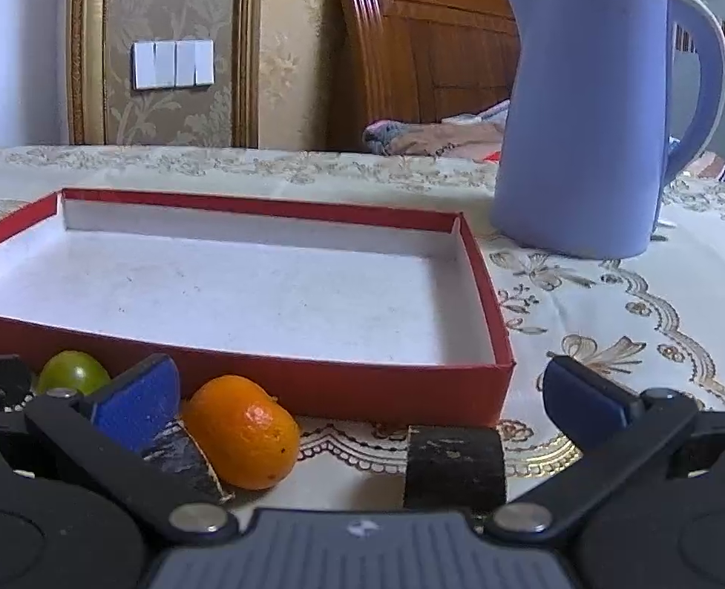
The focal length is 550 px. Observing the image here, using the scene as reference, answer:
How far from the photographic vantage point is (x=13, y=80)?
84.0 cm

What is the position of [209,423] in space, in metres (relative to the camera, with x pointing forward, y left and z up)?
(0.180, 0.051, -0.045)

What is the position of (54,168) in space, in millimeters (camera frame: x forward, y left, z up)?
(577, 370, 142)

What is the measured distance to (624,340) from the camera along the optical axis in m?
0.299

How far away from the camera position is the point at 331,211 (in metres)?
0.388

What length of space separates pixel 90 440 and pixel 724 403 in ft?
0.933

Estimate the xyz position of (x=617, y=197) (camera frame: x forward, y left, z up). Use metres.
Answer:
(0.403, -0.204, 0.073)

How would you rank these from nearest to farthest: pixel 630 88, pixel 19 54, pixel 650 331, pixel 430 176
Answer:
pixel 650 331 < pixel 630 88 < pixel 430 176 < pixel 19 54

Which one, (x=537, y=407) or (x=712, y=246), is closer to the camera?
(x=537, y=407)

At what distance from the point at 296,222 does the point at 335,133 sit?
3.204 feet

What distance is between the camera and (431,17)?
1340mm

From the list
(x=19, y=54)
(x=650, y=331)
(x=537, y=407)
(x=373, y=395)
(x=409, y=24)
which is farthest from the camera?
(x=409, y=24)

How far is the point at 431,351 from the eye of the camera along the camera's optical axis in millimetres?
287

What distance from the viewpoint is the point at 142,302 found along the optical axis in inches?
12.31

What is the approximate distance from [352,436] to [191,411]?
0.230 ft

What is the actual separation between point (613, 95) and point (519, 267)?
0.506 feet

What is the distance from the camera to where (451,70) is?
1414mm

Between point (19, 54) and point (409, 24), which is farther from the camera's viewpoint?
point (409, 24)

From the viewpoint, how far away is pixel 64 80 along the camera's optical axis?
0.844 m

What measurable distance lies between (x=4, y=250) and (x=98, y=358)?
7.09 inches

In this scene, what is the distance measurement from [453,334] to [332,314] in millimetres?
69

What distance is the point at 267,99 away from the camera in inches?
46.65

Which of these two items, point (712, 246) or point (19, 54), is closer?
point (712, 246)
